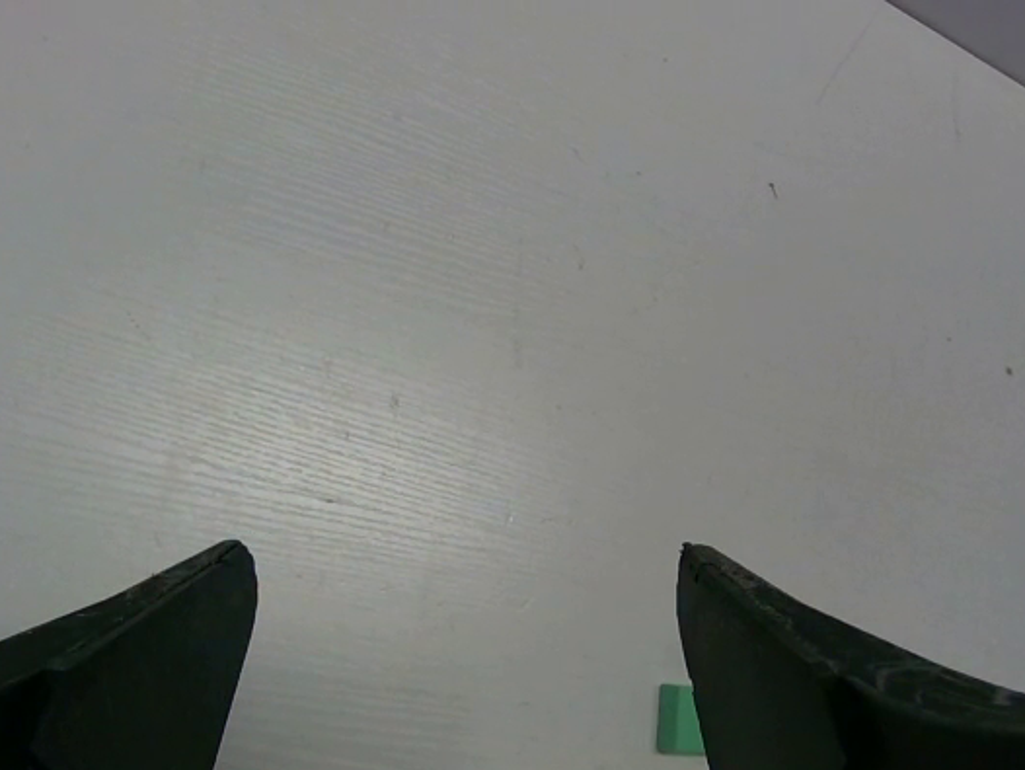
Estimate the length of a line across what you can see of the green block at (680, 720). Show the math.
Real span ≈ 3.1 cm
Edges: (680, 687), (680, 755)
Span in the image = 755 − 687 = 68 px
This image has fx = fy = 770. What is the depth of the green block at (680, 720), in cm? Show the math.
Depth = focal length × real span ÷ span in the image = 770 × 3.1 ÷ 68 = 35.1 cm
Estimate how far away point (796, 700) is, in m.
0.09
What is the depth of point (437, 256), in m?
0.35
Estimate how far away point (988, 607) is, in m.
0.45
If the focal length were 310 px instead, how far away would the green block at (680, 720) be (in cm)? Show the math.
Depth = focal length × real span ÷ span in the image = 310 × 3.1 ÷ 68 = 14.1 cm
